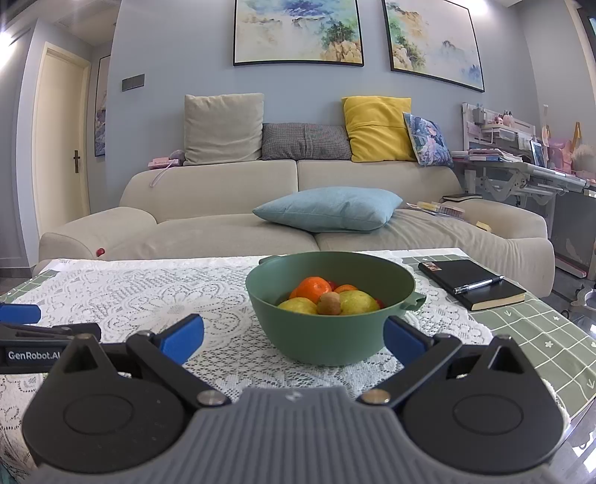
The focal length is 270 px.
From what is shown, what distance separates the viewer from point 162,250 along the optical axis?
74.7 centimetres

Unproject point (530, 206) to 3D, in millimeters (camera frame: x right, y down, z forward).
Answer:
(1696, -317, 1451)

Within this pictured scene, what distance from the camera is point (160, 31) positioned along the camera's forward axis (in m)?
1.235

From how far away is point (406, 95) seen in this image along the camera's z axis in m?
1.464

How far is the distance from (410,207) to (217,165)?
1005 millimetres

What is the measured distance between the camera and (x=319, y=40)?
1.326 m

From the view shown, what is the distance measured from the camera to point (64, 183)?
203.2cm

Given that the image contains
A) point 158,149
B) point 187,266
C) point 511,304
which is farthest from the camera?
point 158,149

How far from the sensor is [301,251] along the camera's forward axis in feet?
2.520

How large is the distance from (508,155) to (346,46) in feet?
3.669

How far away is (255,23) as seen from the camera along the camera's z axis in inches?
49.79

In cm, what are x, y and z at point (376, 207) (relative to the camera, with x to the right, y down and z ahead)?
(24.6, -12.9, 80.0)

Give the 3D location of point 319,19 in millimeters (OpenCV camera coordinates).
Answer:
(159, -1420, 1279)

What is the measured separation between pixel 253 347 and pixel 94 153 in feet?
10.140

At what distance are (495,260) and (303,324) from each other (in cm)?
85.5

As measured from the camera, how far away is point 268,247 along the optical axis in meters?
0.771

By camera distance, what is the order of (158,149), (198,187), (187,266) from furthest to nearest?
(158,149), (198,187), (187,266)

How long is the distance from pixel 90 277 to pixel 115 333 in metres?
0.311

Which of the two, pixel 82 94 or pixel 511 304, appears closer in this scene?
pixel 511 304

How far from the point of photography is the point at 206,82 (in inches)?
54.07

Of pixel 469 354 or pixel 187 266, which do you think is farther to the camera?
pixel 187 266

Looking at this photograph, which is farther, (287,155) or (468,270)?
(287,155)

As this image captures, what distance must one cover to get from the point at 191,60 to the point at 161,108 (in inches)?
13.91
